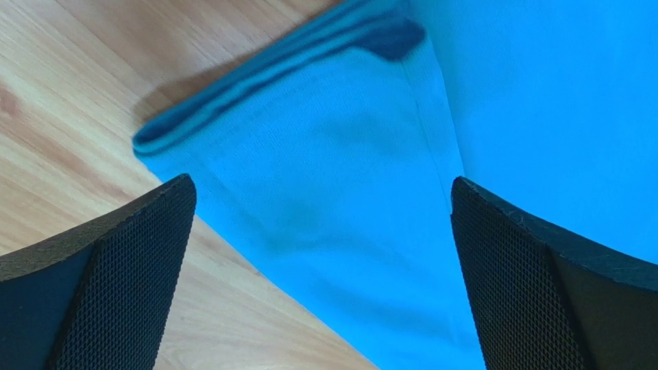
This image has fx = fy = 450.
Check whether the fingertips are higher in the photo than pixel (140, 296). yes
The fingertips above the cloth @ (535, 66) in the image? no
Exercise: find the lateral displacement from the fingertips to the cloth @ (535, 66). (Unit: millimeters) right 99 mm
